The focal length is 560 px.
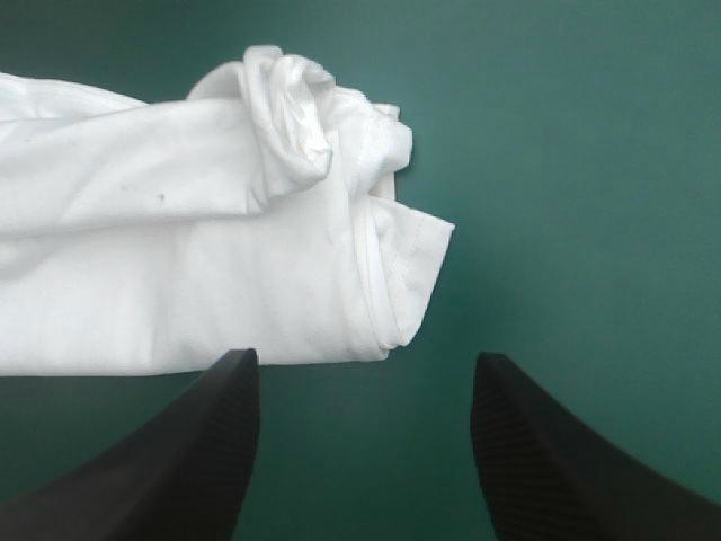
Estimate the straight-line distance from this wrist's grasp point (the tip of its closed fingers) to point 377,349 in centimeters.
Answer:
10.3

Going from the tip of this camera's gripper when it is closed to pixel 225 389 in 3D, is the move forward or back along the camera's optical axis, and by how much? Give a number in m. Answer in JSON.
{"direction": "back", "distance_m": 0.025}

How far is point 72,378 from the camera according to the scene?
0.276 m

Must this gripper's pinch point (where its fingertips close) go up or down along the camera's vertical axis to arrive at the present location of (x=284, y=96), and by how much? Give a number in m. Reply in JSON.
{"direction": "up", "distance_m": 0.085}

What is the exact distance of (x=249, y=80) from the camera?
0.640ft

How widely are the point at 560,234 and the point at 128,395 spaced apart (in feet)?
0.708

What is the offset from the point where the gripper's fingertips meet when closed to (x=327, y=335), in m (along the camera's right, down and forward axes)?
(-0.014, 0.004, 0.101)

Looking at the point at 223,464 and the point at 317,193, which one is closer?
the point at 223,464

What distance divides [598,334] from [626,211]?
54 mm

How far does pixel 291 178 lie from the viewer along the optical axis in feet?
0.637

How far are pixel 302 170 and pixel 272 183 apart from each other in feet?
0.049

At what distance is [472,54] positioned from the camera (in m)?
0.249

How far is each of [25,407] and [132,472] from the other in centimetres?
25.2

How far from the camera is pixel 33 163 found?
0.238m

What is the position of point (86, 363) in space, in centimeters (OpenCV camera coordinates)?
(-12.9, 5.6, 26.4)

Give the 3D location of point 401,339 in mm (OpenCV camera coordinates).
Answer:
(18, 40, 234)

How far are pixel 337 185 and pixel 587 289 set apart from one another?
11.8 cm

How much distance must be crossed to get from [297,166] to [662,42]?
16.8 cm

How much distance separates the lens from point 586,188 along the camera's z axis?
242 millimetres

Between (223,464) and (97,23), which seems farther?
(97,23)

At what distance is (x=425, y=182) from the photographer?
251 mm

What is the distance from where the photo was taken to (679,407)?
238mm

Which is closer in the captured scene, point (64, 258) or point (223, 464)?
point (223, 464)

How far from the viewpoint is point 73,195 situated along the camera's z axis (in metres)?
0.239

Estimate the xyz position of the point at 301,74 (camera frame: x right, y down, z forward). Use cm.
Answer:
(-2.1, -6.1, 20.0)
